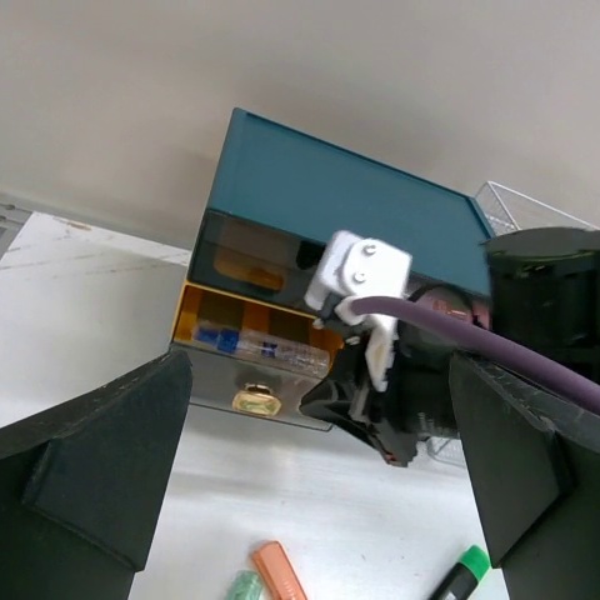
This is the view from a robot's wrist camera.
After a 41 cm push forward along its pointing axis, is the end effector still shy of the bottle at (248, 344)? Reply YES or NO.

NO.

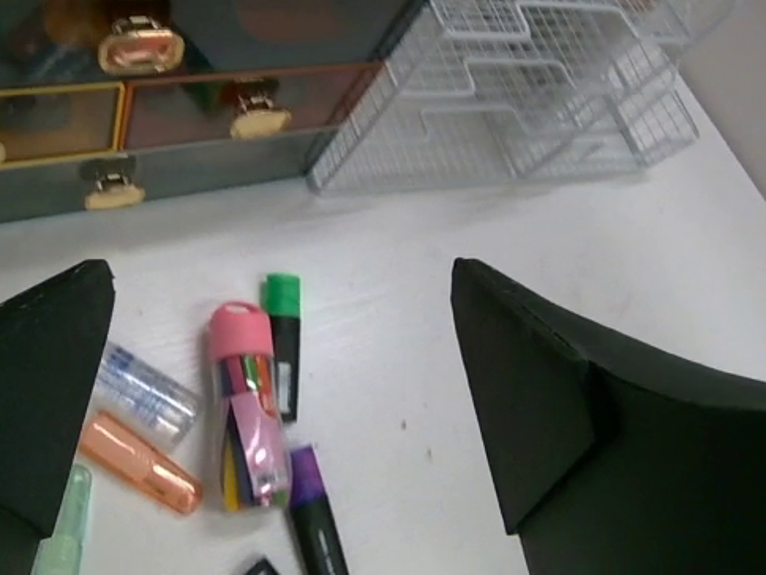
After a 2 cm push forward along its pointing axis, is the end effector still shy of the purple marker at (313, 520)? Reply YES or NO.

NO.

